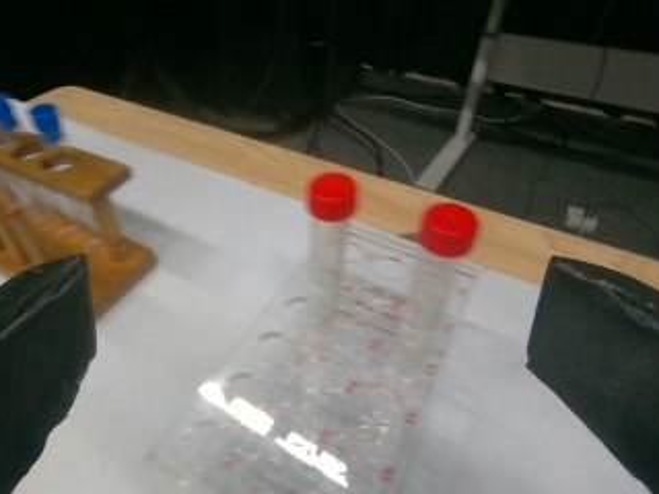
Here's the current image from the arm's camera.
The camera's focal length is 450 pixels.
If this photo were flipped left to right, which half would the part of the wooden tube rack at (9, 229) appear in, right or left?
right
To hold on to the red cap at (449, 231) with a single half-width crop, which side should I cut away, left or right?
left
